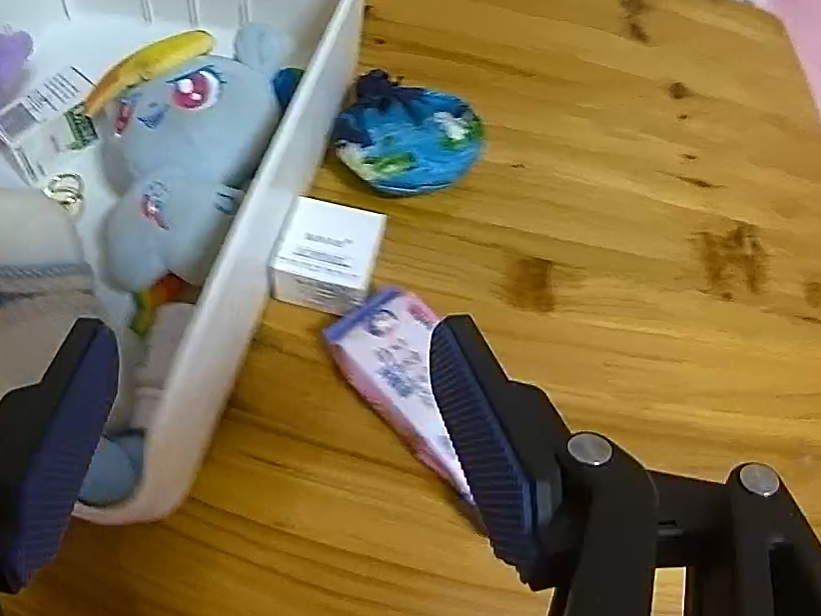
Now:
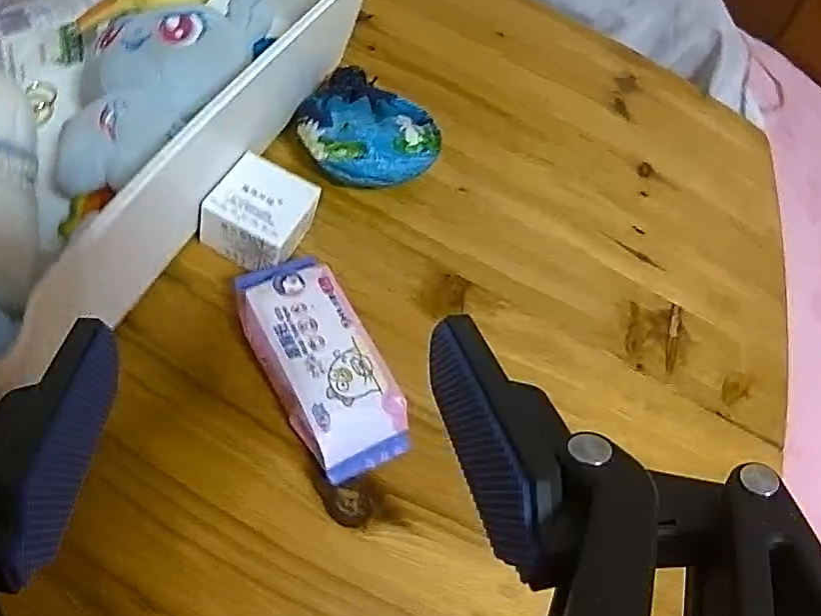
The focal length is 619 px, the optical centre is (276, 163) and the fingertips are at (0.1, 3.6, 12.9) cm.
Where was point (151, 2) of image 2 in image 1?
[155, 69]
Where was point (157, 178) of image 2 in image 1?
[234, 262]
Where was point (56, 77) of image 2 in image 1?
[75, 164]
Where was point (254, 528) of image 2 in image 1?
[416, 568]
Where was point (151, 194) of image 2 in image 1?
[232, 280]
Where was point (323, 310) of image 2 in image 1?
[421, 339]
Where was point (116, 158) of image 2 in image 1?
[171, 243]
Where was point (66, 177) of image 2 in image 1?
[123, 273]
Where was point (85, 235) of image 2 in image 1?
[183, 346]
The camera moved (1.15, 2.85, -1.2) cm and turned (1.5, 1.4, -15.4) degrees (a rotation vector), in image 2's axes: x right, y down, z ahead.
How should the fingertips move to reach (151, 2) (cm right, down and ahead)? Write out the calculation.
In image 1: (155, 69)
Lens distortion: too large to triangulate
Estimated depth ≈ 29.0 cm
Right of the camera ≈ -6.1 cm
Down from the camera ≈ -7.9 cm
Offset = (right, down, depth) − fingertips = (-6.1, -7.9, 29.0) − (0.1, 3.6, 12.9) = (-6.2, -11.5, 16.1) cm
Between the fingers? no
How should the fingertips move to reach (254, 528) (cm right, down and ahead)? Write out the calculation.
In image 1: (416, 568)
Lens distortion: too large to triangulate
Estimated depth ≈ 20.5 cm
Right of the camera ≈ -0.9 cm
Down from the camera ≈ 13.8 cm
Offset = (right, down, depth) − fingertips = (-0.9, 13.8, 20.5) − (0.1, 3.6, 12.9) = (-1.0, 10.2, 7.6) cm
Between the fingers? no
